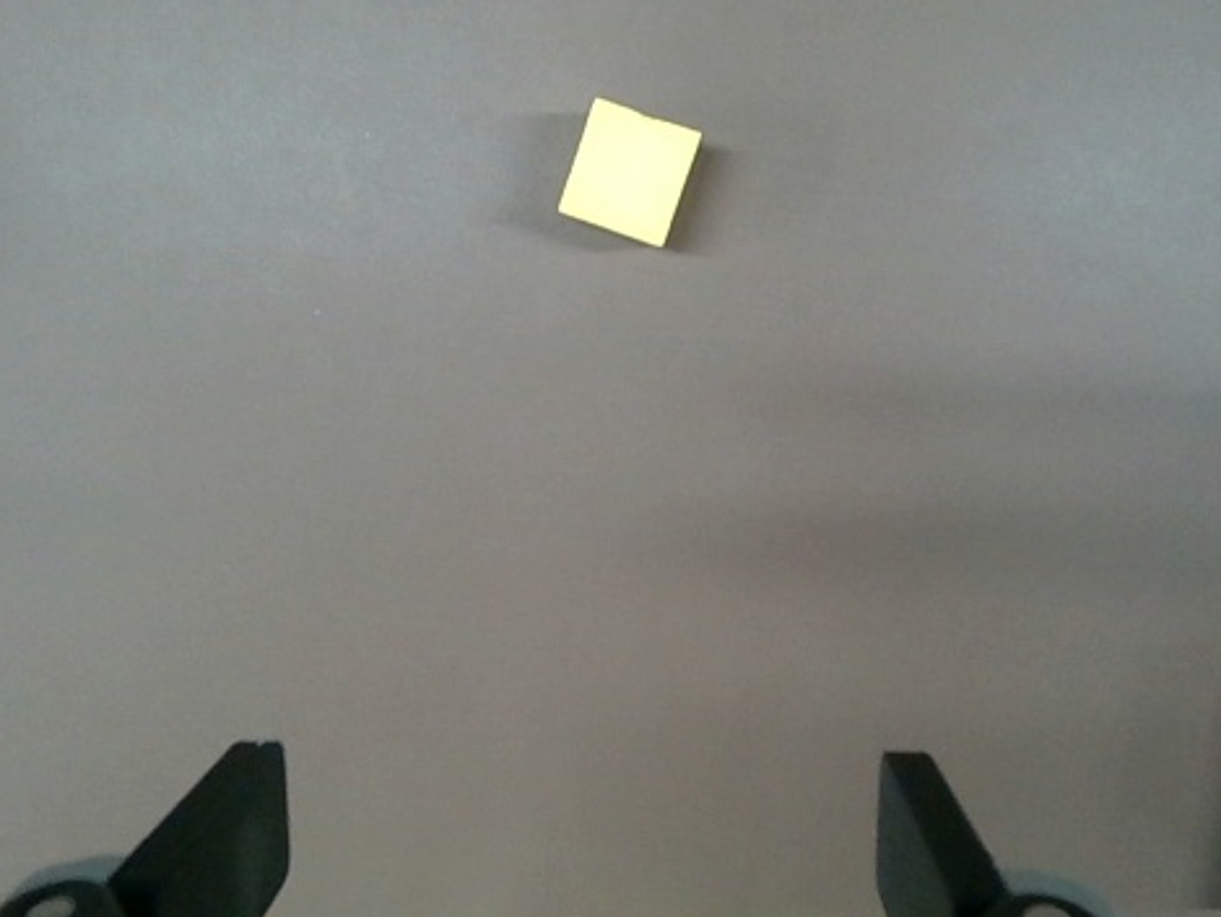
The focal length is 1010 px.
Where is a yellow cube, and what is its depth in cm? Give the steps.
Location: (629, 167)
Edges: (608, 230), (648, 117)
Size in pixels = √((648 − 608)² + (230 − 117)²) = 120 px
Real size ≈ 6.2 cm
Depth = focal length × real size ÷ size in pixels = 1010 × 6.2 ÷ 120 = 52.2 cm
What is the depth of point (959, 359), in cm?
61.2
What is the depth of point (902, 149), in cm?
58.9
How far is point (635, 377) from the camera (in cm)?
60.9
